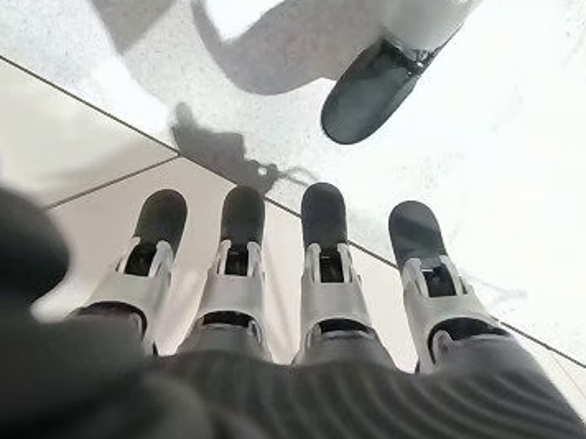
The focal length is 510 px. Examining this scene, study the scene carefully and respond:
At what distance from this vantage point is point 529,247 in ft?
1.859

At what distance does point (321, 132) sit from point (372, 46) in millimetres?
99

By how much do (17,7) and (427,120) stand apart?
1.509 feet

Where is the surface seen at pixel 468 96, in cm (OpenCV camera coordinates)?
(17.7, -12.8, 53.9)

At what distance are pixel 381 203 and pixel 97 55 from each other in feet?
1.141

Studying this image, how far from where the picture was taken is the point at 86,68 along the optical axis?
0.544 meters

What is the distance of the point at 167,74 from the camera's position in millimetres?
544

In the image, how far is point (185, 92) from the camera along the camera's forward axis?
1.791 feet

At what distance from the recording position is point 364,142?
1.807ft

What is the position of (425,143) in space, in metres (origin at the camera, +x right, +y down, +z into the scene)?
(0.137, -0.081, 0.549)

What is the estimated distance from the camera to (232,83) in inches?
21.39

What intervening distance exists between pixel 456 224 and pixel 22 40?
511 mm

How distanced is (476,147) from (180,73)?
32.1 cm

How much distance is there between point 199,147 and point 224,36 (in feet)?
0.397

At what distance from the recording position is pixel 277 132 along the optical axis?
1.803 feet

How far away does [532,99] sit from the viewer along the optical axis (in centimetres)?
53.8

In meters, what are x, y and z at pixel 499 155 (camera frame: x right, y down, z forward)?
(0.210, -0.068, 0.550)

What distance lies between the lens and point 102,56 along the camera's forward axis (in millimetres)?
543
